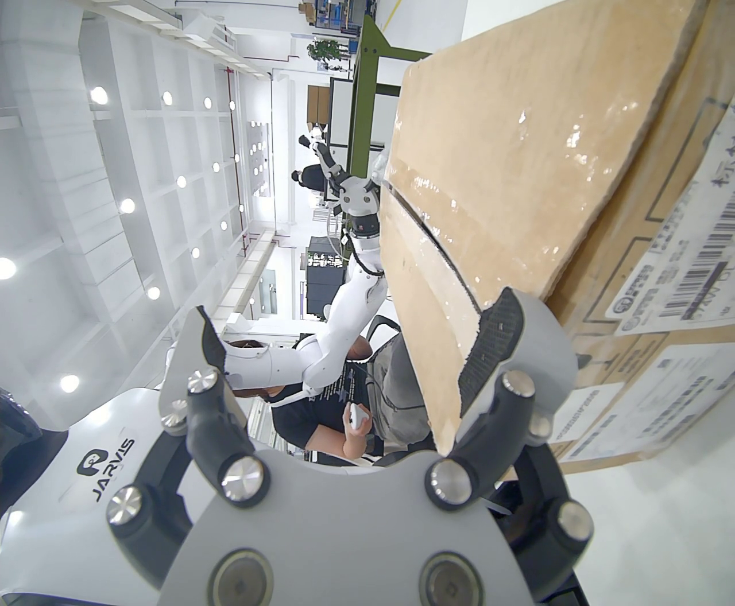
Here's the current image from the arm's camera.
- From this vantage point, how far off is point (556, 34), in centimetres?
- 8 cm
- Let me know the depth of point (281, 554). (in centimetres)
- 5 cm
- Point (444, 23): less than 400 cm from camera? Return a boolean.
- true
